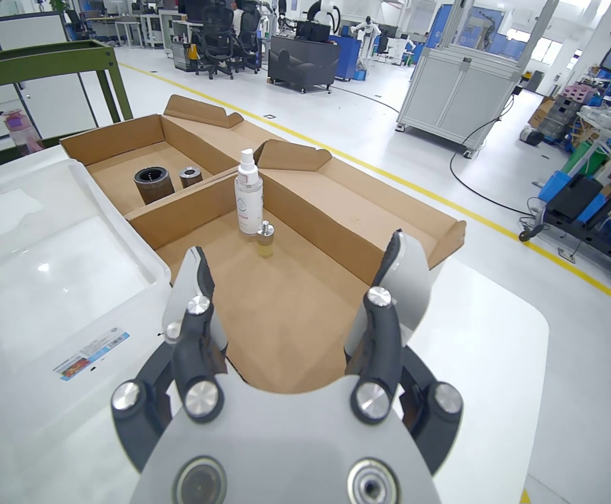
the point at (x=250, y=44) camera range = 4.0 m
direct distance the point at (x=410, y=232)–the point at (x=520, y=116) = 6.0 m
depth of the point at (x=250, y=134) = 0.7 m
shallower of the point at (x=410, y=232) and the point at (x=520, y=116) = the point at (x=410, y=232)
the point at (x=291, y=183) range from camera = 0.4 m
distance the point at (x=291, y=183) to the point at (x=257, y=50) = 5.1 m
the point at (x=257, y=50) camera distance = 4.1 m
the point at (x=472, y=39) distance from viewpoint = 2.1 m
